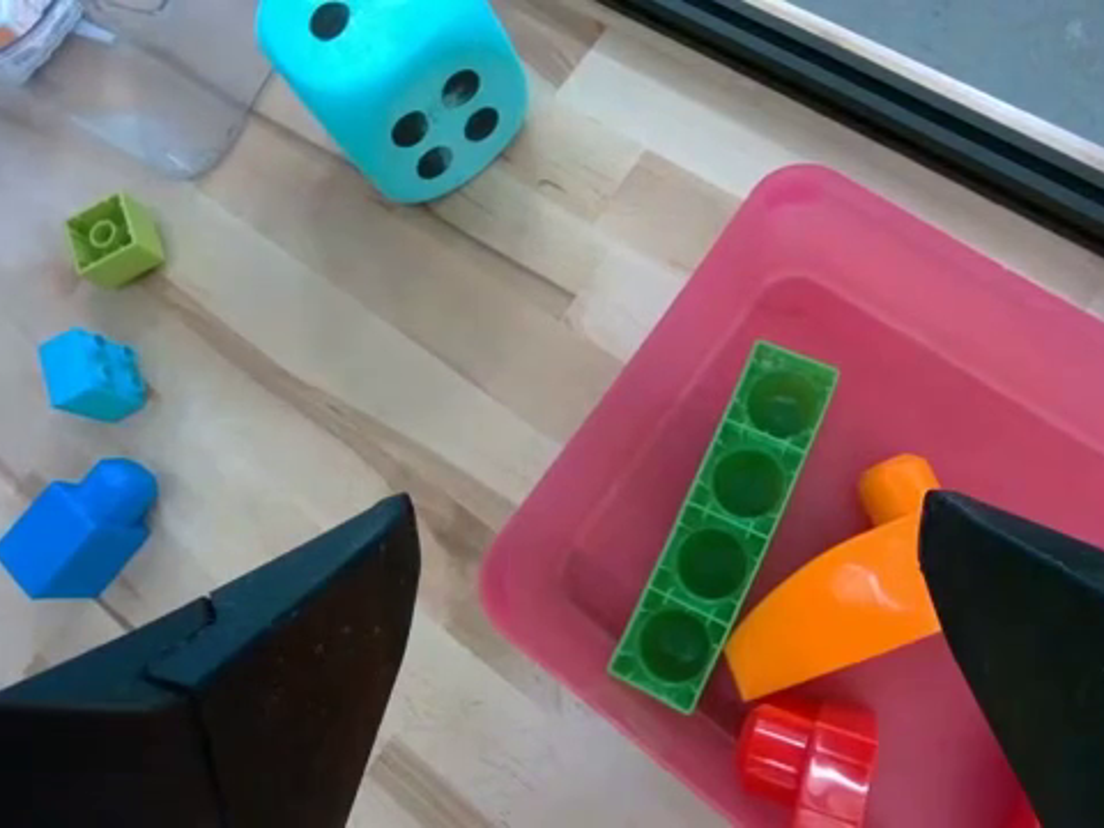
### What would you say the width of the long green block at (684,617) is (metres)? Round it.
Approximately 0.03 meters

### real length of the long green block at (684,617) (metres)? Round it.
Approximately 0.13 meters

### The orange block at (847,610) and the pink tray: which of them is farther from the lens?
The pink tray

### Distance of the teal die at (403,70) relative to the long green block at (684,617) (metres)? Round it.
Approximately 0.22 meters

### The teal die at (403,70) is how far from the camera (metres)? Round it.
Approximately 0.27 meters

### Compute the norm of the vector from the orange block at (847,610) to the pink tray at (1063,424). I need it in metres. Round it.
Approximately 0.12 meters

